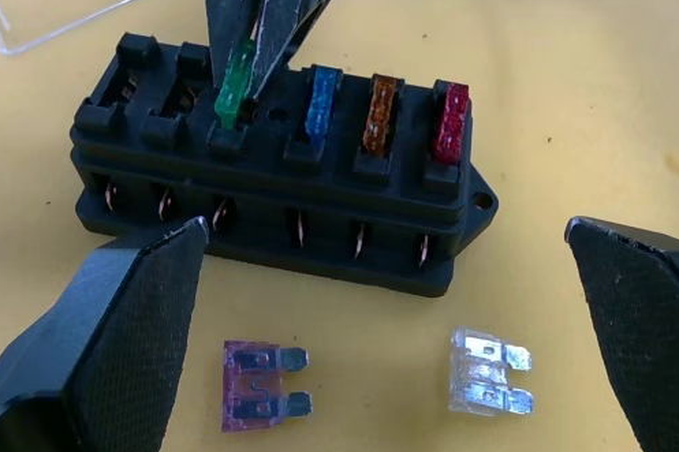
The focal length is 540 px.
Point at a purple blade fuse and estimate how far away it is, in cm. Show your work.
Location: (260, 384)
Edge pixels: (267, 343), (267, 428)
Span in pixels = 428 − 343 = 85 px
True span ≈ 1.9 cm
Depth = focal length × true span ÷ span in pixels = 540 × 1.9 ÷ 85 = 12.1 cm
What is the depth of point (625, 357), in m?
0.083
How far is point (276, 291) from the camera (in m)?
0.142
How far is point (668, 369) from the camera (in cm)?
7.2
